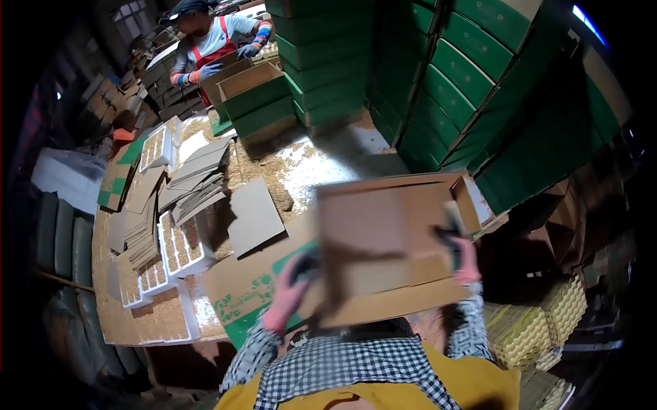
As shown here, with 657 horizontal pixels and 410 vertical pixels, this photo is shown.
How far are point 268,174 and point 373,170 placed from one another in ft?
1.347

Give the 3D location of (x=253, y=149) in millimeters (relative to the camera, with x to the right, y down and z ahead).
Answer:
(-326, -261, 817)

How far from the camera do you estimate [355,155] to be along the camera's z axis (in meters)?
0.816

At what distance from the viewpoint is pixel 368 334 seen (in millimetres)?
428

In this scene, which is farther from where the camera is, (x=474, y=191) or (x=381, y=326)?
(x=474, y=191)

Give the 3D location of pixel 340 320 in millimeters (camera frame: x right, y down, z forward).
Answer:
(19, 208, 359)

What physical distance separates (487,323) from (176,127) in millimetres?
2052

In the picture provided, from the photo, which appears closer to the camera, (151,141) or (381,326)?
(381,326)

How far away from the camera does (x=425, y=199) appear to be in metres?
0.359

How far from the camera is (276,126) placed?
792mm

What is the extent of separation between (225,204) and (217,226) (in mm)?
82

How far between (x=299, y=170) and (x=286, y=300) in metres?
0.551

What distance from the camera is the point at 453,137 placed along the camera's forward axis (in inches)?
18.28

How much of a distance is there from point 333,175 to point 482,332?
692 mm

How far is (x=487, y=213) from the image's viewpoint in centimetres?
70.9

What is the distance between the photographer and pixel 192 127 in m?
0.908

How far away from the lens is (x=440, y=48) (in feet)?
1.104

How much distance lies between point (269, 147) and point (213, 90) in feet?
1.280

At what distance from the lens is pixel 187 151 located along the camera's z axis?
85.9 centimetres

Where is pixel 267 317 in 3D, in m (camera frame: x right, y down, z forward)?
(-0.119, 0.200, 0.343)
